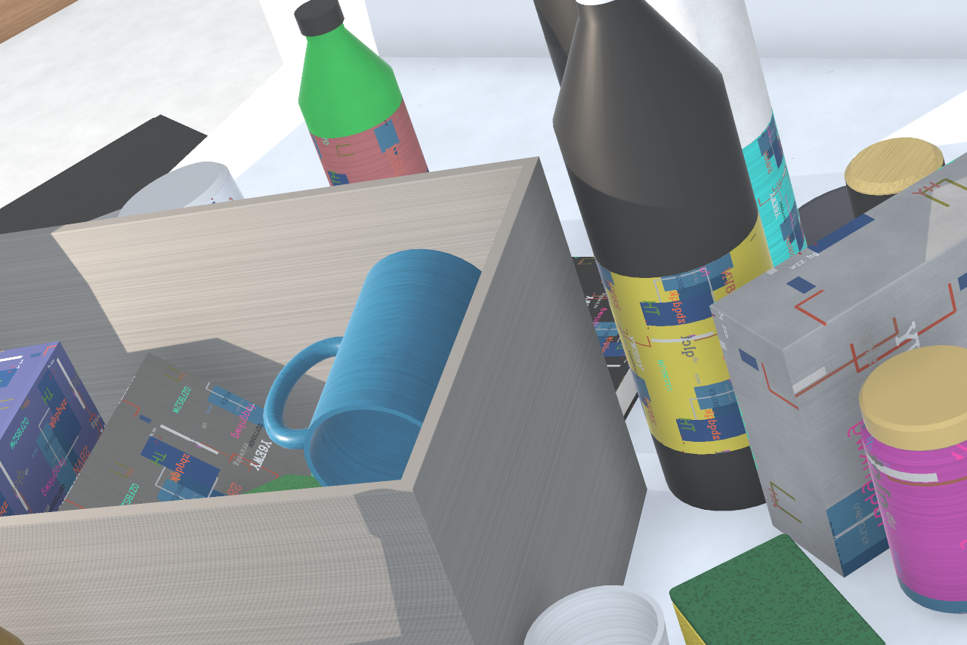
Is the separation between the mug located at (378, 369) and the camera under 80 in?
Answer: Yes.
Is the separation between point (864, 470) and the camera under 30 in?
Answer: No.
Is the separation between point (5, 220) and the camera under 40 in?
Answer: No.
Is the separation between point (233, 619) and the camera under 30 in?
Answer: No.
